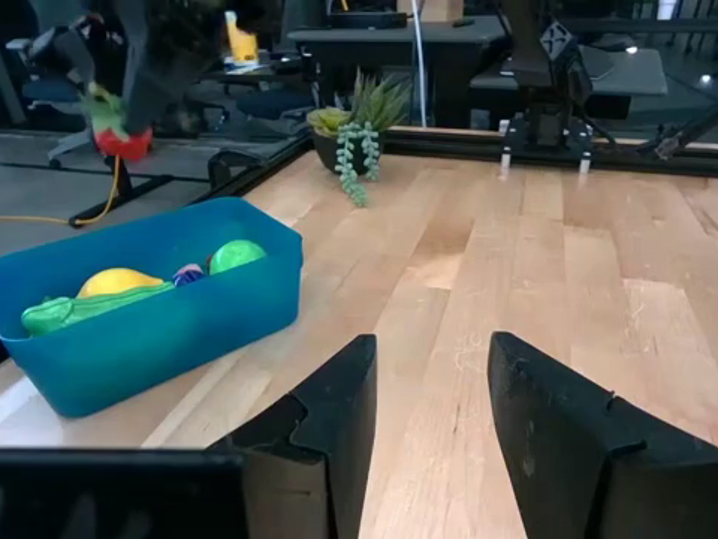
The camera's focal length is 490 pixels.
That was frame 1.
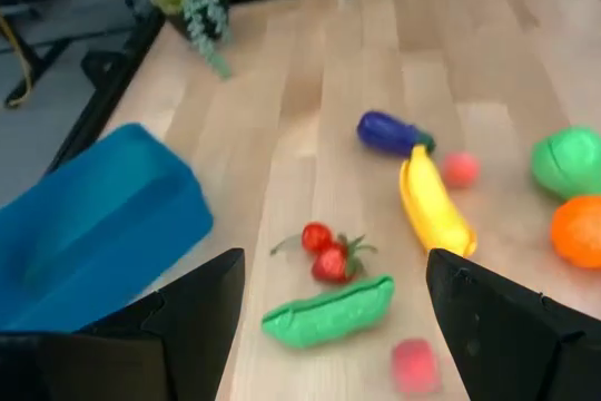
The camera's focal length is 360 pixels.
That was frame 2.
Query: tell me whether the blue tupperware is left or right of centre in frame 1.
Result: left
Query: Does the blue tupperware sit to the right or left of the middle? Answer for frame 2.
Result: left
